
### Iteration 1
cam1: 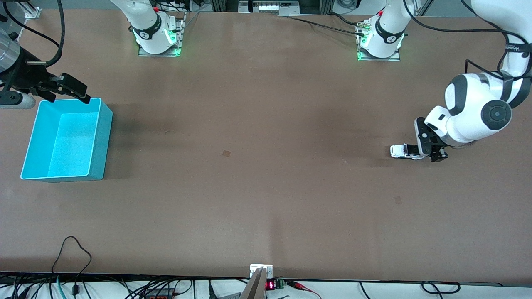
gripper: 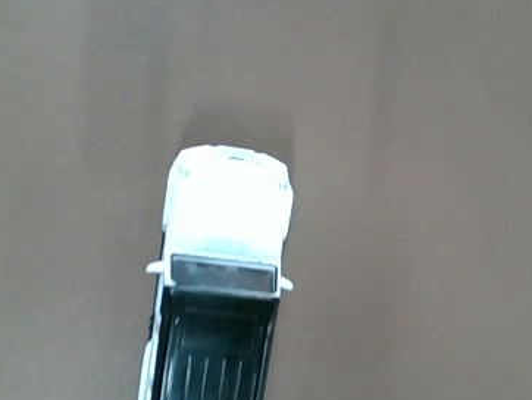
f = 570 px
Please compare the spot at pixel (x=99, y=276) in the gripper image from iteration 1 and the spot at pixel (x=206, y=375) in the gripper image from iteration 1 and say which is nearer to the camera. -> The spot at pixel (x=206, y=375) in the gripper image from iteration 1
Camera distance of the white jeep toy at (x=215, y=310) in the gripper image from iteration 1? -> Approx. 21 cm

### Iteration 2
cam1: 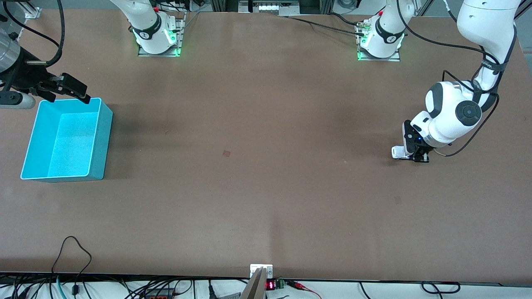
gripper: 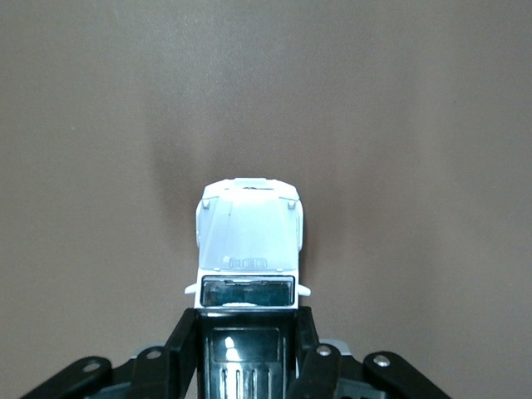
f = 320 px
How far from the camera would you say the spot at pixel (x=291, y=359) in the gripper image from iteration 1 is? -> Approx. 27 cm
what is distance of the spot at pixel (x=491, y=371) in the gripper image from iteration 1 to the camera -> Approx. 28 cm
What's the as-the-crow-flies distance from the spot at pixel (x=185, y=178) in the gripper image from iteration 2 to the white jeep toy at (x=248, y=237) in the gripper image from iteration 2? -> Approx. 6 cm
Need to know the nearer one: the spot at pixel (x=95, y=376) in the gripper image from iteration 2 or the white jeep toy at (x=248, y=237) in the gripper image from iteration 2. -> The spot at pixel (x=95, y=376) in the gripper image from iteration 2
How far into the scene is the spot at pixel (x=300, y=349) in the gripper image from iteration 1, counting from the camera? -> Approx. 27 cm
